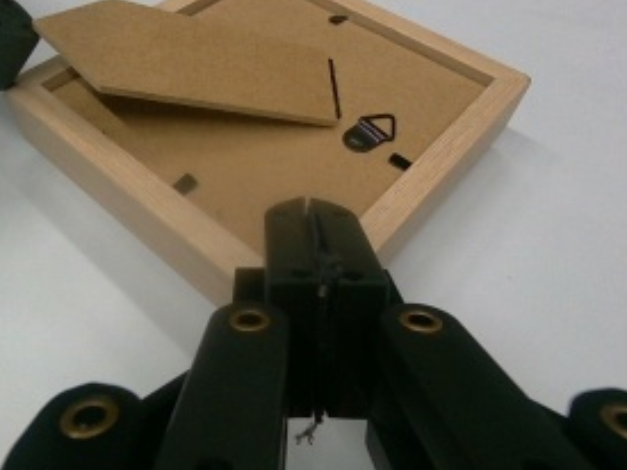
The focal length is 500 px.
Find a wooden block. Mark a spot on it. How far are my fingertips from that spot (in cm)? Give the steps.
Where the fingertips would meet: at (295, 249), depth: about 11.2 cm
Wooden block: at (151, 55), depth: about 14.0 cm
Ahead = object depth - fingertip depth = 14.0 - 11.2 = 2.8 cm
Right of the fingertips: about -3.9 cm
Down from the fingertips: about -5.3 cm
Distance = sqrt(ahead^2 + right^2 + down^2) = sqrt(2.8^2 + (-3.9)^2 + (-5.3)^2) = 7.2 cm
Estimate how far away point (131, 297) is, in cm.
14.3
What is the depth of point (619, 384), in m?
0.130
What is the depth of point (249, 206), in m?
0.130
